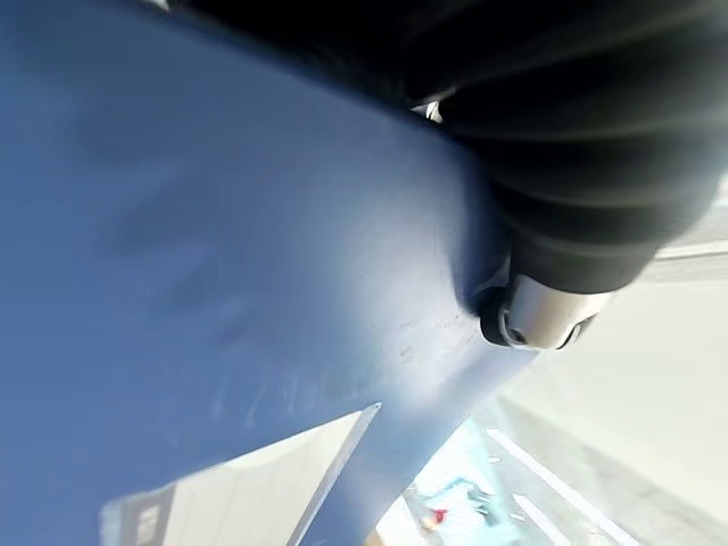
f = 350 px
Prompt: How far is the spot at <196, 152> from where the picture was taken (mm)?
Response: Roughly 44 millimetres

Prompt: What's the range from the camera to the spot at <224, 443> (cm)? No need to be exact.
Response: Roughly 7 centimetres

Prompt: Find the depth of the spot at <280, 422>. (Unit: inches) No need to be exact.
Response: Roughly 3 inches

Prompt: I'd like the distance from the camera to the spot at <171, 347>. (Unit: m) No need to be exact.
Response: Roughly 0.06 metres

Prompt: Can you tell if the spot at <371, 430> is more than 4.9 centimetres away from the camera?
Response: Yes

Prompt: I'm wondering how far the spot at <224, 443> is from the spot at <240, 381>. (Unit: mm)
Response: Roughly 17 millimetres

